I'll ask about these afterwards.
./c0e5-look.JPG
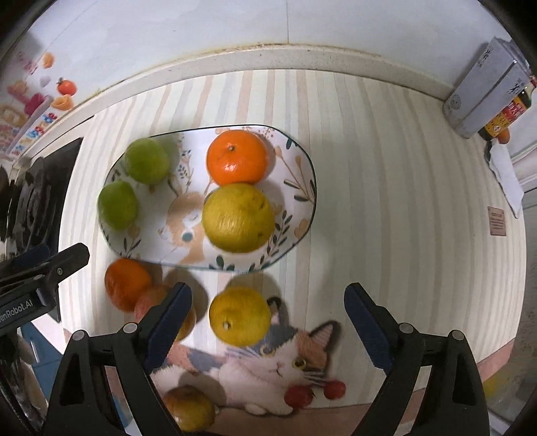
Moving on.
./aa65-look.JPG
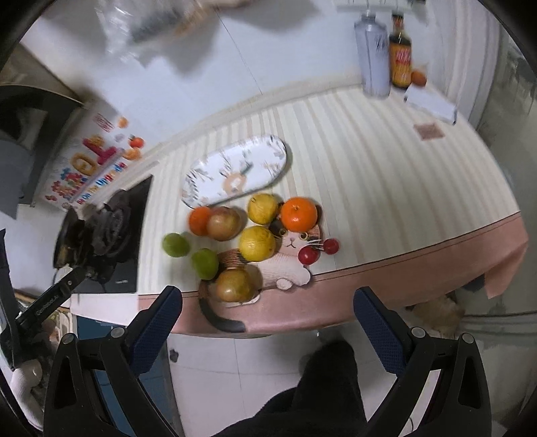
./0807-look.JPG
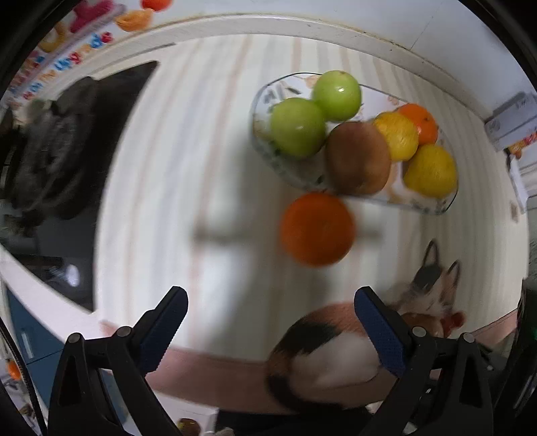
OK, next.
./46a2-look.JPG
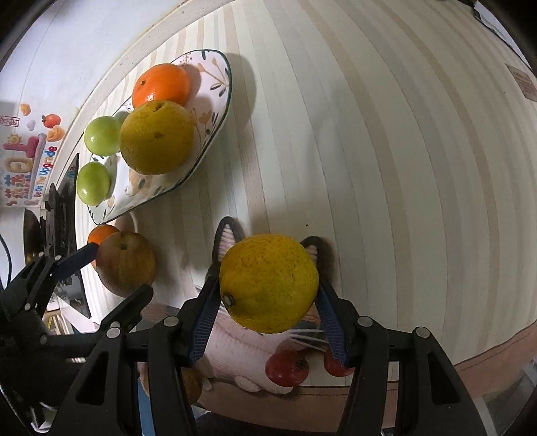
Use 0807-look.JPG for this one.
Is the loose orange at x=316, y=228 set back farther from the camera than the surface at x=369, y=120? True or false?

false

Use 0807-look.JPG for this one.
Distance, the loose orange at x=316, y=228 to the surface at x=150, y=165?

~0.20 m

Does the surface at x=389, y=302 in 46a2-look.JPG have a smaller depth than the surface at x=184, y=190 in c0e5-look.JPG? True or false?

true

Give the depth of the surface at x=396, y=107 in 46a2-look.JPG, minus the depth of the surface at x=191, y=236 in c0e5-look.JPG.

-0.11 m

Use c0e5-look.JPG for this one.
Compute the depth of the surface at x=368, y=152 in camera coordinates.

~0.22 m

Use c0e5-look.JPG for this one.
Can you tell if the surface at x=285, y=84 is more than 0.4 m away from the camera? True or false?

false

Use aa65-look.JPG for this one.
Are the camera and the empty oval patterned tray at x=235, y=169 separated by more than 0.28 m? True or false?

true

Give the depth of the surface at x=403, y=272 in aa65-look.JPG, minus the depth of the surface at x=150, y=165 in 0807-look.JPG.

0.08 m

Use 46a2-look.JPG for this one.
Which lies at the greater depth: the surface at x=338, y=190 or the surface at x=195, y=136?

the surface at x=195, y=136

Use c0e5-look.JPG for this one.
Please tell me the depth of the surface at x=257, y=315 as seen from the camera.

~0.16 m

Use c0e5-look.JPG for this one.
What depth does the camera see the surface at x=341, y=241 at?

~0.21 m

